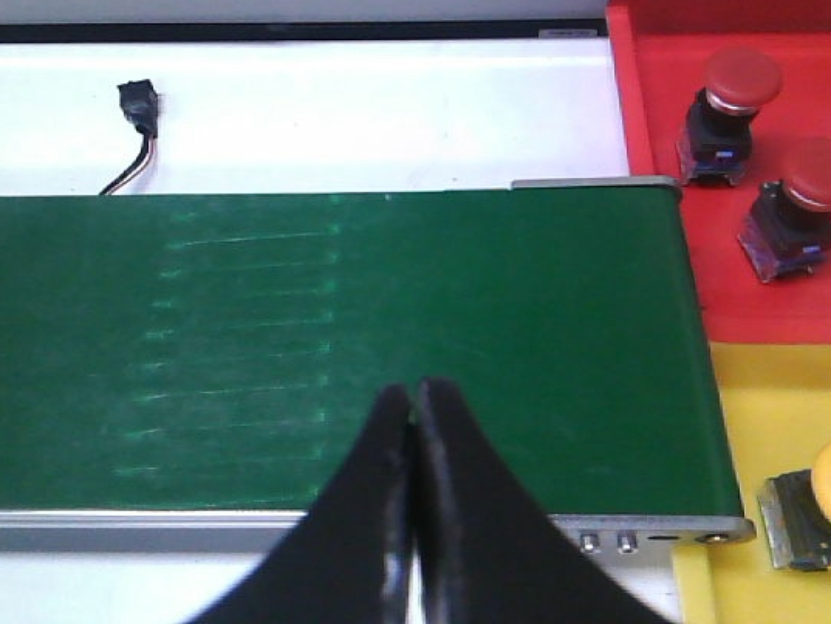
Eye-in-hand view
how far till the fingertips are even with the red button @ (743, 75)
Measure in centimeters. Around 28.4 centimeters to go.
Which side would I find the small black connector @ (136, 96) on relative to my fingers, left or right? Left, as far as I can tell.
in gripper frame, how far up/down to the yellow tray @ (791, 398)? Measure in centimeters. Move the gripper 13.0 centimeters down.
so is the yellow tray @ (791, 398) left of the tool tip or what No
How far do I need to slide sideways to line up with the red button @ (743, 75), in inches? Should be 6.2 inches right.
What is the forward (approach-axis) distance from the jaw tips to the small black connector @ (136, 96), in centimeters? Roughly 37.9 centimeters.
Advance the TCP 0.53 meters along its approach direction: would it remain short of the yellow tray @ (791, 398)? No
